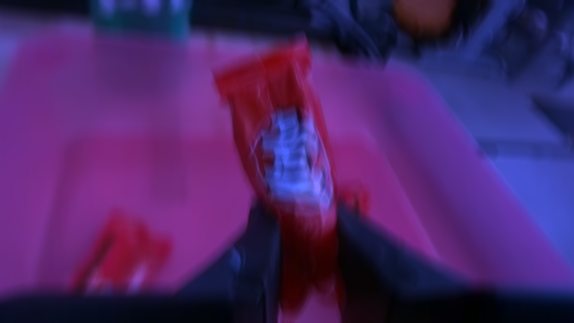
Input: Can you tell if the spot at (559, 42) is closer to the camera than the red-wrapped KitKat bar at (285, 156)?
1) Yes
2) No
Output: 2) No
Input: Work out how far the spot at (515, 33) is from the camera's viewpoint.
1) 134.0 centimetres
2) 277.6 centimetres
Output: 2) 277.6 centimetres
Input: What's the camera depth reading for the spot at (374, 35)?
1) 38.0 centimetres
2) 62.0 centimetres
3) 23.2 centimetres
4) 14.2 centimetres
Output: 1) 38.0 centimetres
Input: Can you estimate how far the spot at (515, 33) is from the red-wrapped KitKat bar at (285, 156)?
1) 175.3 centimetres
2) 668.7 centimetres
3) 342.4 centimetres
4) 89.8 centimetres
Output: 3) 342.4 centimetres
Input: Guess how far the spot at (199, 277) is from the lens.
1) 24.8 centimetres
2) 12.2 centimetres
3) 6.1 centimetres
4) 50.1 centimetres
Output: 3) 6.1 centimetres
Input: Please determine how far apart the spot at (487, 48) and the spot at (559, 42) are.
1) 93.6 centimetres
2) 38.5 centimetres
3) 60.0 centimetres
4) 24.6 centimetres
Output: 3) 60.0 centimetres
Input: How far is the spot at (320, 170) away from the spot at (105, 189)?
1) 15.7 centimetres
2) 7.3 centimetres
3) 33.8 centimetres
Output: 1) 15.7 centimetres
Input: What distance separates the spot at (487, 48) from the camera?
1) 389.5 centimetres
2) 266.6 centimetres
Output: 2) 266.6 centimetres
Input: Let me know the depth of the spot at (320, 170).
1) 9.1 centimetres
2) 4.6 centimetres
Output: 1) 9.1 centimetres
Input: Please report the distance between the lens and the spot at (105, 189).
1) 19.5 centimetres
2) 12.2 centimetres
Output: 1) 19.5 centimetres
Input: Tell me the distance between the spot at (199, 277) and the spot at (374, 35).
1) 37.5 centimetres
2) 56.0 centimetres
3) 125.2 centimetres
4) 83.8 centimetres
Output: 1) 37.5 centimetres
